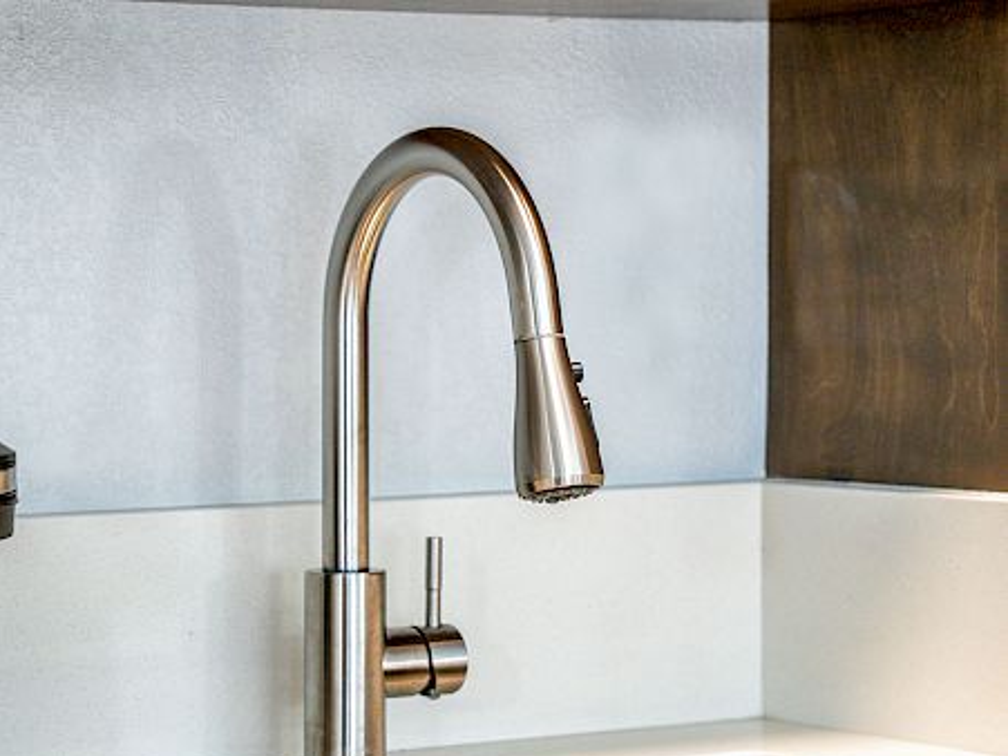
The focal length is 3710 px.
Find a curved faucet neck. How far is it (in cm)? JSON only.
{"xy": [354, 303], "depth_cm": 220.1}
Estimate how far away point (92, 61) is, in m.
2.25
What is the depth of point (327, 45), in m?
2.33
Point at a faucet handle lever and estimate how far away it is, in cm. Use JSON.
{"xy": [434, 582], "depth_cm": 225.3}
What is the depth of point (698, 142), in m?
2.47
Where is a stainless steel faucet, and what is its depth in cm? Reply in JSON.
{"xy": [539, 455], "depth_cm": 207.0}
